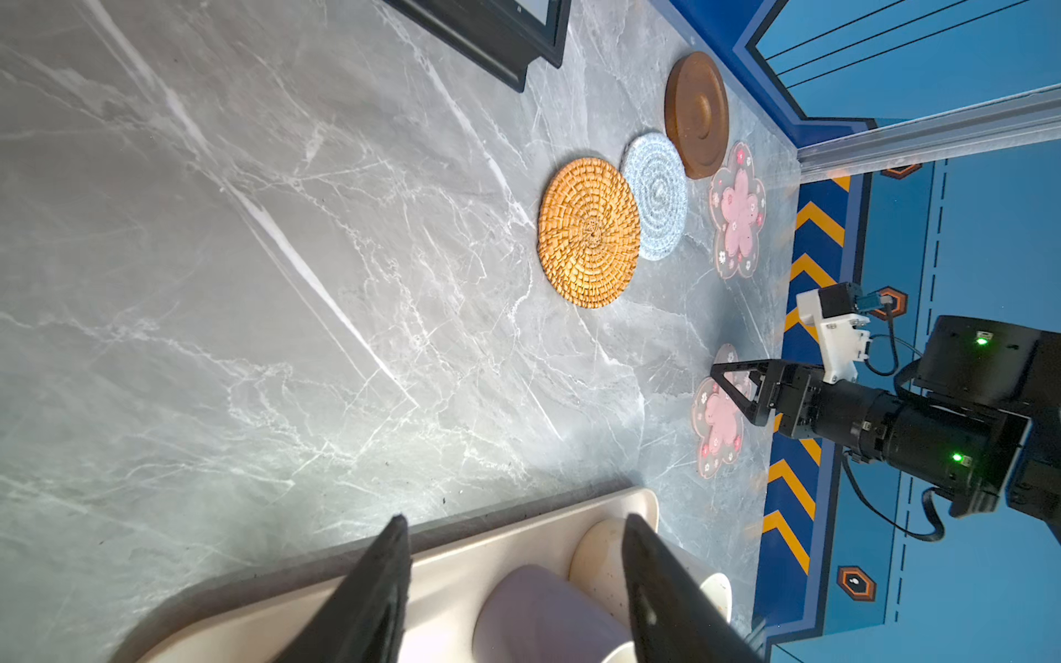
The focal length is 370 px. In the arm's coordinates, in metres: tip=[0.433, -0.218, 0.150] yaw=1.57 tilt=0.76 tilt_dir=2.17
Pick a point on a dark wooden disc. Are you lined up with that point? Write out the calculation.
Dark wooden disc: pixel (694, 102)
Spot straight below the gripper: (358, 412)
Error right in the image ≈ 0.319 m
Error up in the image ≈ 0.237 m
Image right, in the arm's axes = (cos(yaw), sin(yaw)) = (cos(1.57), sin(1.57)) = (0.001, 1.000)
Image up, in the arm's axes = (-sin(yaw), cos(yaw)) = (-1.000, 0.001)
Move = error right · image right + error up · image up = 0.319 · (0.001, 1.000) + 0.237 · (-1.000, 0.001) = (-0.237, 0.319) m
Target = tip + move = (0.433, -0.218) + (-0.237, 0.319) = (0.196, 0.101) m
Distance to move = √((-0.237)² + 0.319²) = 0.397 m
Lined up (within 0.02 m)? 0.397 ≥ 0.02, so no
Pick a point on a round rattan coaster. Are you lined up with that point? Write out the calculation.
Round rattan coaster: pixel (587, 219)
Spot straight below the gripper: (358, 412)
Error right in the image ≈ 0.167 m
Error up in the image ≈ 0.113 m
Image right, in the arm's axes = (cos(yaw), sin(yaw)) = (cos(1.57), sin(1.57)) = (0.001, 1.000)
Image up, in the arm's axes = (-sin(yaw), cos(yaw)) = (-1.000, 0.001)
Move = error right · image right + error up · image up = 0.167 · (0.001, 1.000) + 0.113 · (-1.000, 0.001) = (-0.113, 0.167) m
Target = tip + move = (0.433, -0.218) + (-0.113, 0.167) = (0.320, -0.051) m
Distance to move = √((-0.113)² + 0.167²) = 0.202 m
Lined up (within 0.02 m)? 0.202 ≥ 0.02, so no
